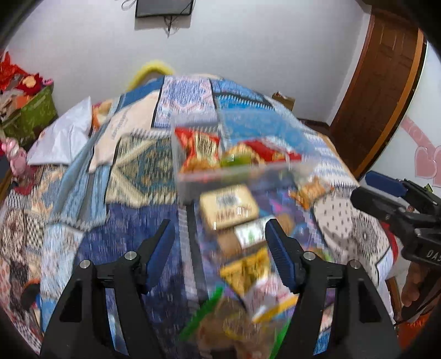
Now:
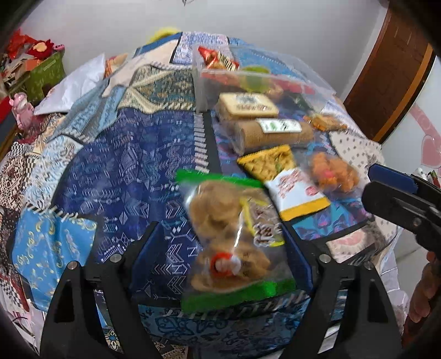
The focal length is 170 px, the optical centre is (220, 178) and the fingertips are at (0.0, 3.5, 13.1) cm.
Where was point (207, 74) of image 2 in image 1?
[185, 181]
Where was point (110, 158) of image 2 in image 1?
[110, 260]
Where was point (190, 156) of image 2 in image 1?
[179, 267]
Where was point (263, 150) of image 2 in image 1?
[242, 258]
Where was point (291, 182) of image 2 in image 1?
[263, 293]
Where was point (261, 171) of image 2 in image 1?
[238, 285]
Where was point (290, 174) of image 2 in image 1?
[263, 284]
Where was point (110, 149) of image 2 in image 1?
[108, 251]
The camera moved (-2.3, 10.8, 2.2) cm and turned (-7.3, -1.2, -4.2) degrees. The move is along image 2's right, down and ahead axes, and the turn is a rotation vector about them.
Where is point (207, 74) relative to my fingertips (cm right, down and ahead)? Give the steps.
Same point in image 1: (185, 181)
Lens distortion: too large to triangulate
Depth ≈ 19.2 cm
Right of the camera ≈ -1.7 cm
Down from the camera ≈ -13.6 cm
Offset = (right, down, depth) − fingertips = (-1.7, -13.6, 19.2) − (0.0, 3.5, 13.1) = (-1.7, -17.1, 6.1) cm
Between the fingers? no
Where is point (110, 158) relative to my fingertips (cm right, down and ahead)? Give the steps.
Same point in image 1: (110, 260)
Lens distortion: too large to triangulate
Depth ≈ 18.1 cm
Right of the camera ≈ -14.0 cm
Down from the camera ≈ -2.5 cm
Offset = (right, down, depth) − fingertips = (-14.0, -2.5, 18.1) − (0.0, 3.5, 13.1) = (-14.0, -6.0, 5.0) cm
Between the fingers? no
